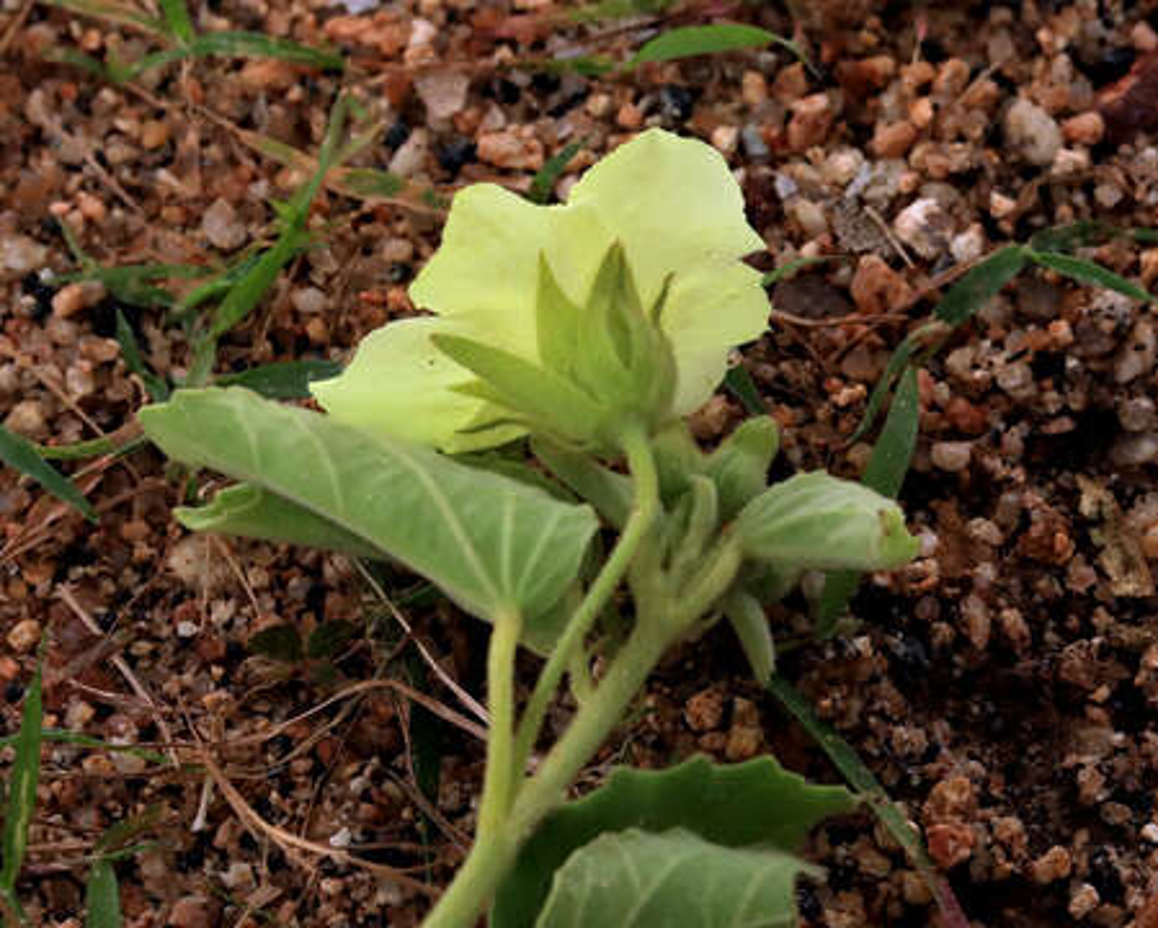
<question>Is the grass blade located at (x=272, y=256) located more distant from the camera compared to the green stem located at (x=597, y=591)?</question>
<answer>yes</answer>
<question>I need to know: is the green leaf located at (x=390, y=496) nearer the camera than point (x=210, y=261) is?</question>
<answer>yes</answer>
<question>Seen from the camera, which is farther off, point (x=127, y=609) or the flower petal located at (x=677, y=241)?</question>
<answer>point (x=127, y=609)</answer>
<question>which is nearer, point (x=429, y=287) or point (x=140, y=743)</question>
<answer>point (x=429, y=287)</answer>
